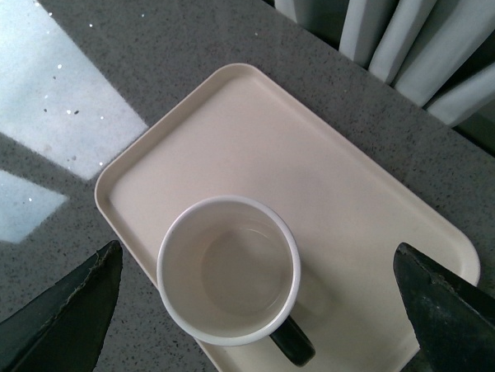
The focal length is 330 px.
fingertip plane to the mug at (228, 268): 14 centimeters.
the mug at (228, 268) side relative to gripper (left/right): Left.
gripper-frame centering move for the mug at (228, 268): 1 centimeter to the left and 15 centimeters down.
